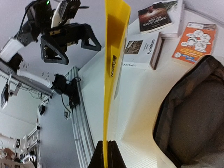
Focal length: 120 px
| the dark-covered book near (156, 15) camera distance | 47 cm |
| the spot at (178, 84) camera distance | 26 cm |
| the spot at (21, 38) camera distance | 29 cm |
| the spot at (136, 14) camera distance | 64 cm |
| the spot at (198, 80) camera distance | 25 cm |
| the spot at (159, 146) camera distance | 25 cm |
